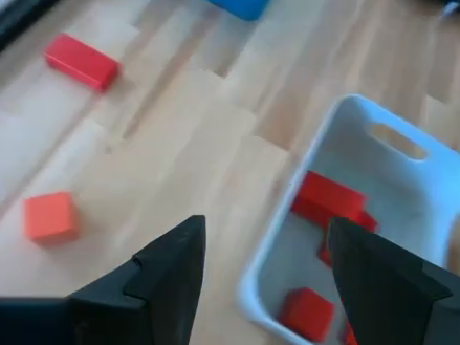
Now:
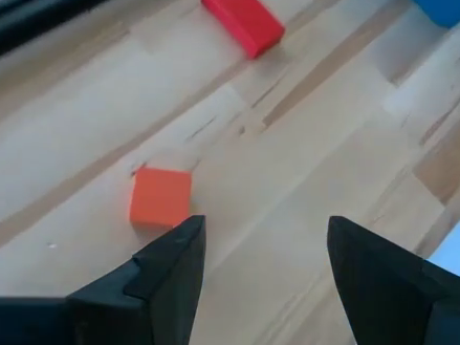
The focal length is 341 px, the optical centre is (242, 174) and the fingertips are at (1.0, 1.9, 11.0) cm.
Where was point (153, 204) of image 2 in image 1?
[44, 221]
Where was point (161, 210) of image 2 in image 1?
[52, 222]
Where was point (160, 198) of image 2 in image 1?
[49, 215]
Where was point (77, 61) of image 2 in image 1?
out of view
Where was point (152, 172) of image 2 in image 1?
[38, 198]
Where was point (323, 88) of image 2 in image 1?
[165, 97]
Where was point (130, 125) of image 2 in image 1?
[15, 172]
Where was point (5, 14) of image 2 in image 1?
out of view
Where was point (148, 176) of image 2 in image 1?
[35, 202]
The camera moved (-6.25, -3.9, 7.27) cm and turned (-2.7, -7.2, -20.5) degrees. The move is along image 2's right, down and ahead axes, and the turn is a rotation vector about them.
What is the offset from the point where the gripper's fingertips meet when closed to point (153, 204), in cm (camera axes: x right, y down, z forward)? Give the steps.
Match in image 1: (44, 221)
Lens distortion: small
Without the rotation = (44, 221) rotated by (2.7, 7.2, 20.5) degrees = (96, 142)
Parallax in y = 142 - 204 = -62 px
Pixels from centre = 142 - 174 = -32 px
Depth = (focal length × move down - pixels from centre × move ahead) / parallax = (341 × (-3.9) - (-32) × 7.27) / (-62) = (-1329.9 - (-232.64)) / (-62) = -1097.26 / (-62) = 17.7 cm
Right of the camera = (x - centre x) × depth / focal length = (153 - 242) × 17.7 / 341 = -4.6 cm
Down from the camera = (y - centre y) × depth / focal length = (204 - 174) × 17.7 / 341 = 1.6 cm
From the fingertips = (right, down, depth) - fingertips = (-4.6, 1.6, 17.7) - (1.0, 1.9, 11.0) = (-5.6, -0.3, 6.7) cm
Between the fingers? no
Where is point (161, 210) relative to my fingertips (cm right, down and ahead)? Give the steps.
Match in image 1: (52, 222)
Lens distortion: small
Without the rotation = (52, 222) rotated by (2.7, 7.2, 20.5) degrees = (103, 146)
Parallax in y = 146 - 210 = -64 px
Pixels from centre = 146 - 174 = -28 px
Depth = (focal length × move down - pixels from centre × move ahead) / parallax = (341 × (-3.9) - (-28) × 7.27) / (-64) = (-1329.9 - (-203.56)) / (-64) = -1126.34 / (-64) = 17.6 cm
Right of the camera = (x - centre x) × depth / focal length = (161 - 242) × 17.6 / 341 = -4.2 cm
Down from the camera = (y - centre y) × depth / focal length = (210 - 174) × 17.6 / 341 = 1.9 cm
From the fingertips = (right, down, depth) - fingertips = (-4.2, 1.9, 17.6) - (1.0, 1.9, 11.0) = (-5.2, 0.0, 6.6) cm
Between the fingers? no
